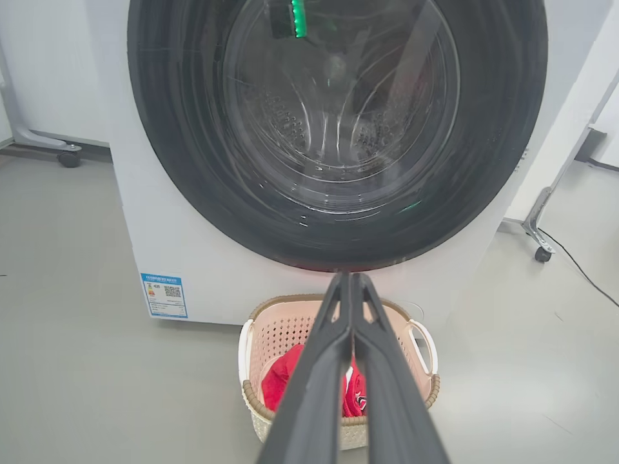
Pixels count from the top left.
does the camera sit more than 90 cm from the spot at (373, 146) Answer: No
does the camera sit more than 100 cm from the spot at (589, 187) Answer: Yes
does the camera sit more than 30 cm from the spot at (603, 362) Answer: Yes
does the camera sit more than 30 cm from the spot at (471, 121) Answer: Yes
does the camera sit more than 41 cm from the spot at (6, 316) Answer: Yes
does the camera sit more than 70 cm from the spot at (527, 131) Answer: No
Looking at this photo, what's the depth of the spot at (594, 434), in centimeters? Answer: 51.0
